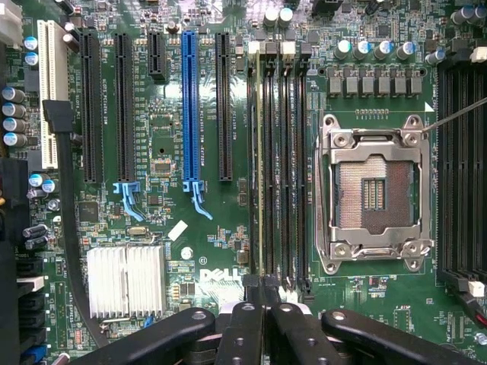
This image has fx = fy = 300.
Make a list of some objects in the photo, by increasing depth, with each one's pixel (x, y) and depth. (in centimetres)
- black cable: [59, 115]; 16.8 cm
- silver heatsink: [122, 281]; 18.1 cm
- green computer motherboard: [212, 116]; 19.1 cm
- metal CPU socket: [372, 192]; 19.4 cm

